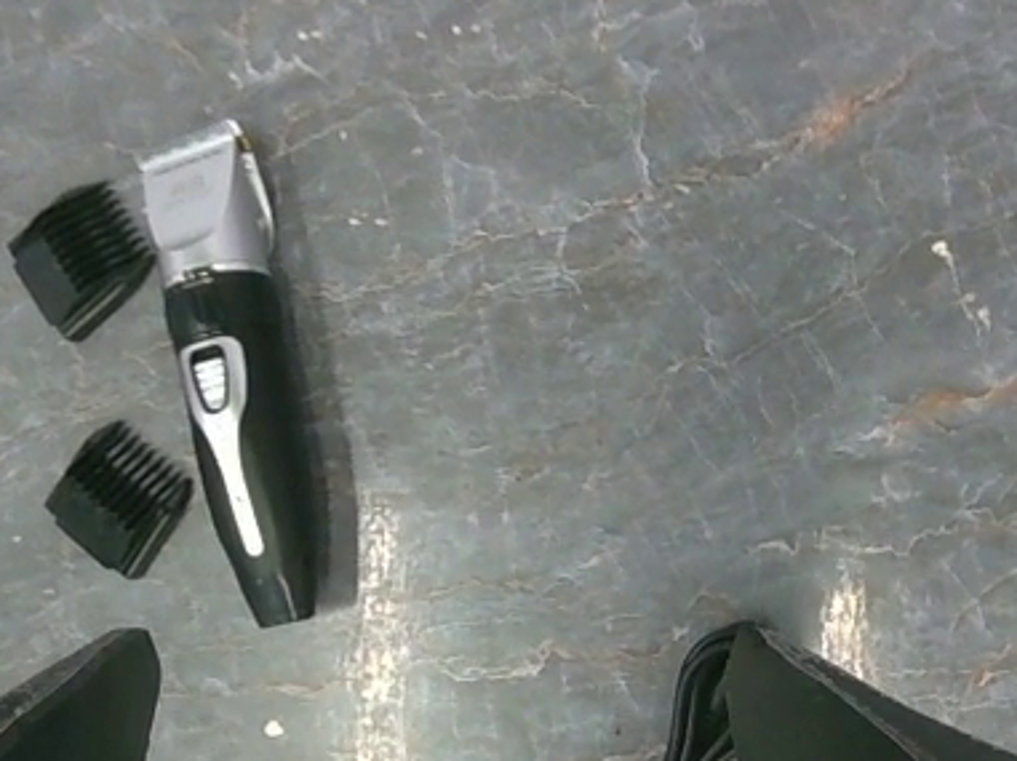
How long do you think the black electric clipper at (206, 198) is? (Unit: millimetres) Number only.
179
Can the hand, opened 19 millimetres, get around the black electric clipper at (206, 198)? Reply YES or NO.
NO
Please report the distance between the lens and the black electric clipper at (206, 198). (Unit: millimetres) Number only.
368
